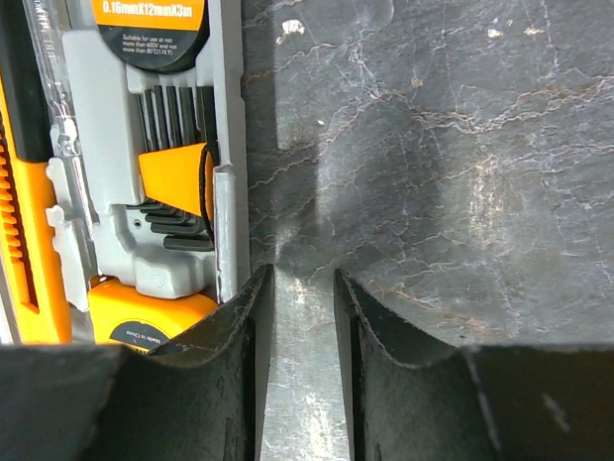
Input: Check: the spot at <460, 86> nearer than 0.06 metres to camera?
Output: no
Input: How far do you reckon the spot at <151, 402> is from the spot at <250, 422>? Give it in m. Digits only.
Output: 0.051
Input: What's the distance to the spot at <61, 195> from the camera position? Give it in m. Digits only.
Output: 0.158
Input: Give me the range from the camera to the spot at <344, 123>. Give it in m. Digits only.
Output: 0.136
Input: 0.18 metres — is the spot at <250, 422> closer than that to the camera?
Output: yes
